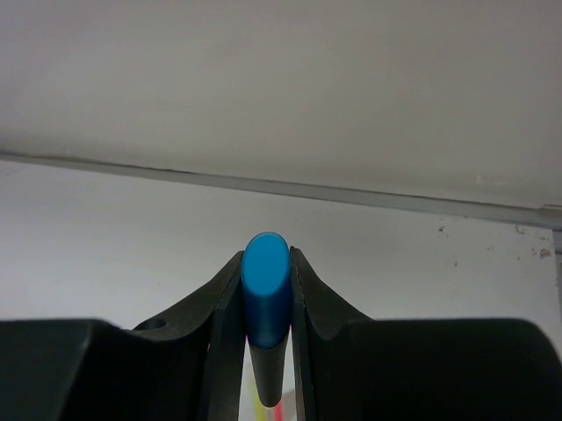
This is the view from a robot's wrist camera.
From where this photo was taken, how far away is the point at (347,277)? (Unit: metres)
0.39
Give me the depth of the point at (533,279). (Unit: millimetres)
349
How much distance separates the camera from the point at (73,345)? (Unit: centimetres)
3
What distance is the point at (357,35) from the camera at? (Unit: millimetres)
296
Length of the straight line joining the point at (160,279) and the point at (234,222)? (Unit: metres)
0.12
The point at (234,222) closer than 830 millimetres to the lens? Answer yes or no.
Yes
